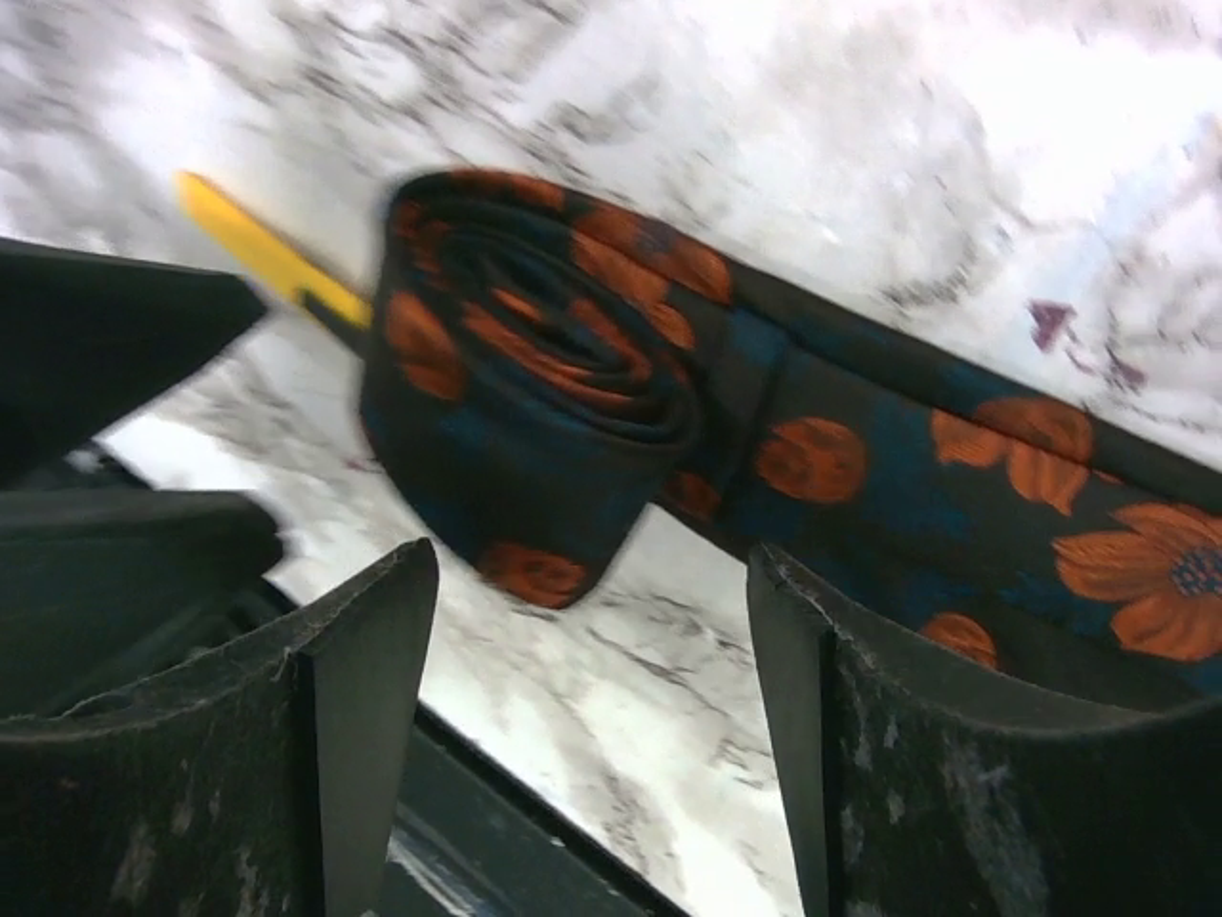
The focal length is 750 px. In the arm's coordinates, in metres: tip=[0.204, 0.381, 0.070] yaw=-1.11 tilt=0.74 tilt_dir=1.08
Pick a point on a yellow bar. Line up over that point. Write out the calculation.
Yellow bar: pixel (268, 249)
Going straight down, the gripper lands at: (597, 555)
Gap right in the image ≈ -0.133 m
Gap up in the image ≈ 0.061 m
Image right, in the arm's axes = (cos(yaw), sin(yaw)) = (cos(-1.11), sin(-1.11)) = (0.445, -0.896)
Image up, in the arm's axes = (-sin(yaw), cos(yaw)) = (0.896, 0.445)
Move = gap right · image right + gap up · image up = -0.133 · (0.445, -0.896) + 0.061 · (0.896, 0.445) = (-0.005, 0.146) m
New position = tip + move = (0.204, 0.381) + (-0.005, 0.146) = (0.199, 0.527) m
Length of the move = √((-0.005)² + 0.146²) = 0.146 m
Already lined up (within 0.02 m)? 0.146 ≥ 0.02, so no
